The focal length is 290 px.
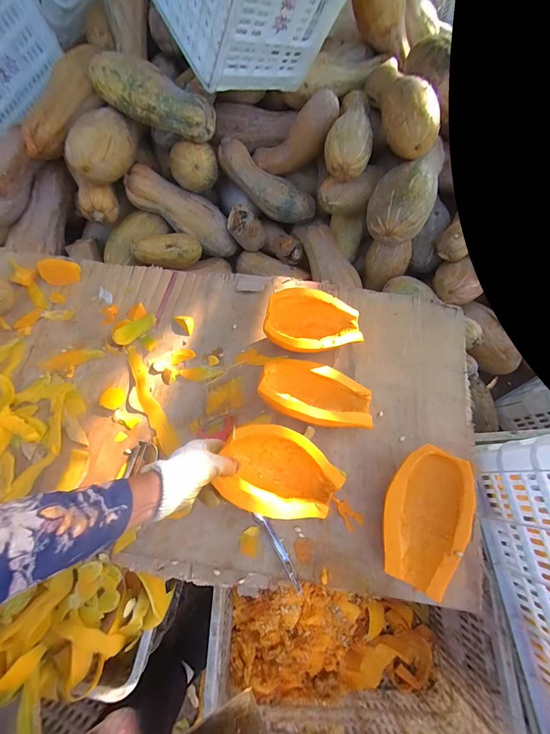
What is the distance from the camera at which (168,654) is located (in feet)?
2.131

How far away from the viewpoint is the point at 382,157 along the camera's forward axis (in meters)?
0.951

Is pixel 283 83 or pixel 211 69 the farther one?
pixel 283 83

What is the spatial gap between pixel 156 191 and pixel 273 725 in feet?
4.127

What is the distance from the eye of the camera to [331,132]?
726mm

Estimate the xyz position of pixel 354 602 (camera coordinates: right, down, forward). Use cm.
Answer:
(18.3, 54.3, 67.5)

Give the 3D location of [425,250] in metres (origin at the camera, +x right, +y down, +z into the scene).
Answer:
(0.454, -0.351, 0.883)

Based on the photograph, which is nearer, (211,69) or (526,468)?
(526,468)

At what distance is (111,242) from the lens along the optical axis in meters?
0.857

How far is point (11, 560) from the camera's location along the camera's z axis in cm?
24.9

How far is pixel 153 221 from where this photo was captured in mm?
880

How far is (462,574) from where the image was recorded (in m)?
0.473

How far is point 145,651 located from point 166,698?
0.772ft

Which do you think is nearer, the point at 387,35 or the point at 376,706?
the point at 376,706

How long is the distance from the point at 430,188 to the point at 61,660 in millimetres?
1167

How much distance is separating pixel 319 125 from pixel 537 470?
0.907 m

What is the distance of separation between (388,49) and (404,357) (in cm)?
91.8

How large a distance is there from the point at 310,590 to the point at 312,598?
0.52 inches

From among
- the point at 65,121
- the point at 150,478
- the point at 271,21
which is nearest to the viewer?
the point at 150,478

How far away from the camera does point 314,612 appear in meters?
0.588

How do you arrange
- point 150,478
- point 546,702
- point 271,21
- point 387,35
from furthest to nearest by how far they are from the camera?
point 387,35, point 271,21, point 546,702, point 150,478

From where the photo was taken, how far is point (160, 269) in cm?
66.9

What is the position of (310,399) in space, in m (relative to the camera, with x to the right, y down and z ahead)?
(0.067, 0.062, 0.560)
